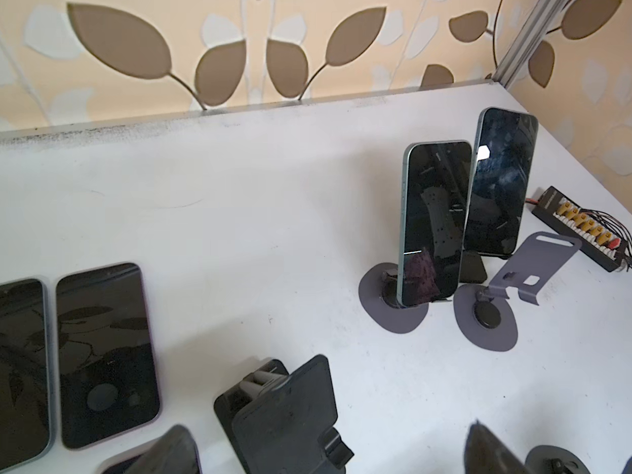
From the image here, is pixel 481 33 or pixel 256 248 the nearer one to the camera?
pixel 256 248

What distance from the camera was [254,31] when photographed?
0.483 metres

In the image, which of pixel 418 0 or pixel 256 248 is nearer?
pixel 256 248

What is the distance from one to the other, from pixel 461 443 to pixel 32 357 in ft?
1.283

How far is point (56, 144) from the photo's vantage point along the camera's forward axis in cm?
42.6

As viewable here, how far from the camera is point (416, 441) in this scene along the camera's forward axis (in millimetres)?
312

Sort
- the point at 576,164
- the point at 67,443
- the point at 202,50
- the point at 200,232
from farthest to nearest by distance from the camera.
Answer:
the point at 576,164
the point at 202,50
the point at 200,232
the point at 67,443

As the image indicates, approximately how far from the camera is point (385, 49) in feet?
1.967

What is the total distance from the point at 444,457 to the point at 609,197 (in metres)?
0.564

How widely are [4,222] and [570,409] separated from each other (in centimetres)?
62.7

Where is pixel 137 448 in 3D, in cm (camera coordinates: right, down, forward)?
(-14.3, 16.0, 27.4)

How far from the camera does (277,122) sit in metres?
0.529

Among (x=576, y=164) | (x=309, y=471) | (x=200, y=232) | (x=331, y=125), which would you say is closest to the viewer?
(x=309, y=471)

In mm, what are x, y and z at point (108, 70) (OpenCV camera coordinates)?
(-257, -193, 441)

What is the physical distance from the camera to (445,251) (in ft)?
1.078

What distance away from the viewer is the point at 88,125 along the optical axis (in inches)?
17.96

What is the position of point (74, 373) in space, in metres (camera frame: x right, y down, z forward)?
(-0.202, 0.108, 0.291)

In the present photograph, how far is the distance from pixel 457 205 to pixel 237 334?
24.5 centimetres

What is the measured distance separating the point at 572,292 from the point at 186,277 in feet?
1.643

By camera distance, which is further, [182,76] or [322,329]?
[182,76]

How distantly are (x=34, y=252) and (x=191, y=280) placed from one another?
0.151 meters

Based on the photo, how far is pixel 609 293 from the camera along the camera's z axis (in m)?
0.462

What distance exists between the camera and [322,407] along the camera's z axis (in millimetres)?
231
